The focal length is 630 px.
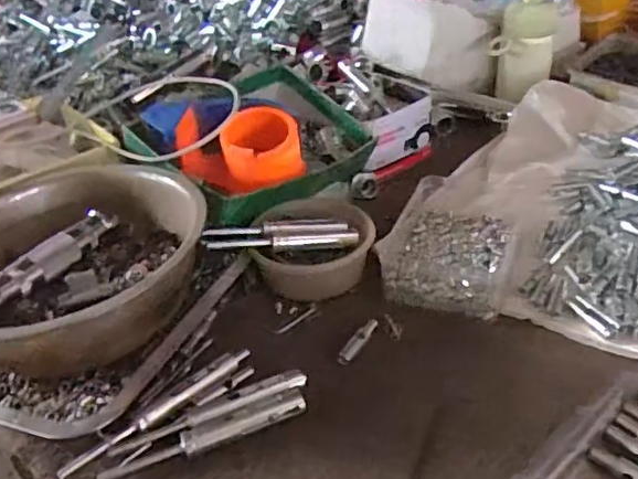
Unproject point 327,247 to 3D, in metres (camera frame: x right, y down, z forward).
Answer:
(0.008, 0.008, 0.569)

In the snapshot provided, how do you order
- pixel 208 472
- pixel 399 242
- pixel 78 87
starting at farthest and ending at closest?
pixel 78 87, pixel 399 242, pixel 208 472

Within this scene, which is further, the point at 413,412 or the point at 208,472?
the point at 413,412

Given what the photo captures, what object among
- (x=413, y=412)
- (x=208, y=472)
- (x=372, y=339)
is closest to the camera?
(x=208, y=472)

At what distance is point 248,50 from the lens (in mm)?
852

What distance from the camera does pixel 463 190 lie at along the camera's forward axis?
2.211 feet

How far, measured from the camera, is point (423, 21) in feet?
2.606

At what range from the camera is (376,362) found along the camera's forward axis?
0.493 m

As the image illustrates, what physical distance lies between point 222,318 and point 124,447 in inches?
5.68

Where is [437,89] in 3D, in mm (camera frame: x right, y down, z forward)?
(152, -192, 805)

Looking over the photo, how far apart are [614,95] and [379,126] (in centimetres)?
32.1

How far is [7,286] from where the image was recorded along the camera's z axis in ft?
1.477

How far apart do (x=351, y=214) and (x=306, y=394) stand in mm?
194

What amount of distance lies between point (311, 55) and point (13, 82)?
456mm

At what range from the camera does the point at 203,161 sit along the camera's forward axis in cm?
63.8

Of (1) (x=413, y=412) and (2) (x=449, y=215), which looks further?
(2) (x=449, y=215)

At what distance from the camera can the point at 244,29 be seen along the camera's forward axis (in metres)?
0.907

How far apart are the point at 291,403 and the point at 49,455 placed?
6.64 inches

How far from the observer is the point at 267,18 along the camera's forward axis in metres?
0.892

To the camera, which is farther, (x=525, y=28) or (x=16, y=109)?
(x=525, y=28)

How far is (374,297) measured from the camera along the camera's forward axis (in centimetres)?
55.1

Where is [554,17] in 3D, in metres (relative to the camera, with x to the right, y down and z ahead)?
(0.298, -0.282, 0.797)

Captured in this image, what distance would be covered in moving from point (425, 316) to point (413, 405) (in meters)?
0.090
